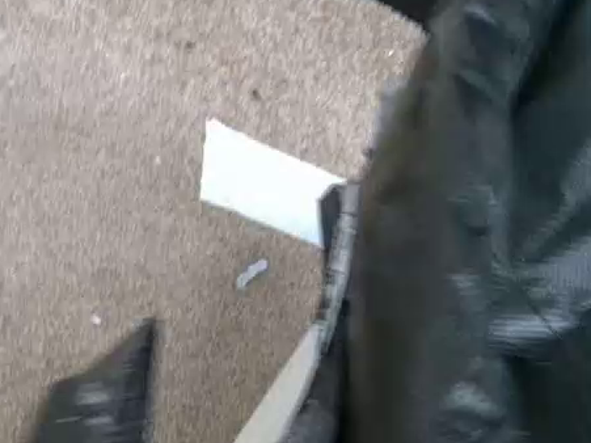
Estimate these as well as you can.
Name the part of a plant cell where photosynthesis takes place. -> Photosynthesis takes place in the chloroplasts.
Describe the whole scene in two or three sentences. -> The photo looks down at a beige-brown carpeted floor with a flat white piece of paper and a few small pale scraps on it. Dark, shiny, wrinkled material fills the right side, and a blurry dark shape pokes in at the lower left.
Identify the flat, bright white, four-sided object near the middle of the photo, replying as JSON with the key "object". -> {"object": "piece of paper"}
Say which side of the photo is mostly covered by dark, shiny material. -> The right side is mostly covered by it.
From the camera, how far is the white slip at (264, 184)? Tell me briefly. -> About 45cm from the camera.
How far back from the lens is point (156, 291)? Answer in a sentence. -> I'd say 38cm.
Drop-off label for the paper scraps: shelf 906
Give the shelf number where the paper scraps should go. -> Shelf 906
